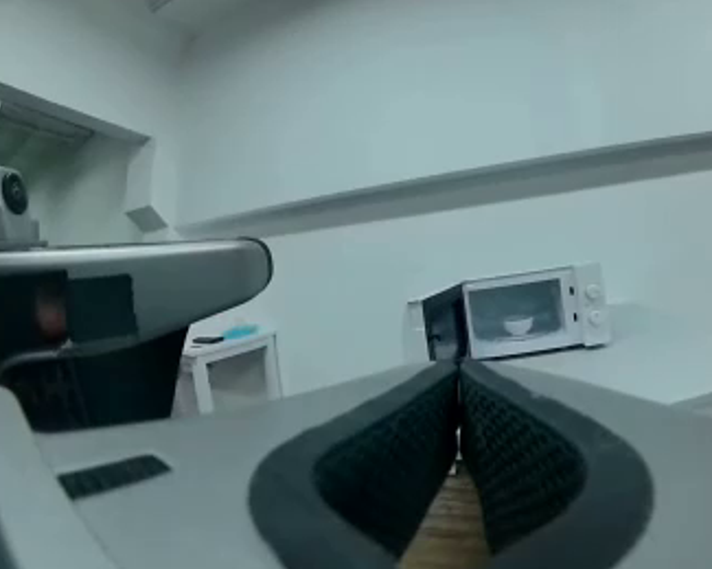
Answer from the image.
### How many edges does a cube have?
Twelve edges

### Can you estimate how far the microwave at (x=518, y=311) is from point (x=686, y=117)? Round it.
approx 114cm

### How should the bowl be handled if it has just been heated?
Grip it gently by the rim with heat protection and keep it level so nothing spills.

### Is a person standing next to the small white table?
No, nobody is standing next to the small white table.

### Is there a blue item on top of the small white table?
Yes, a light blue item is lying on the small white table.

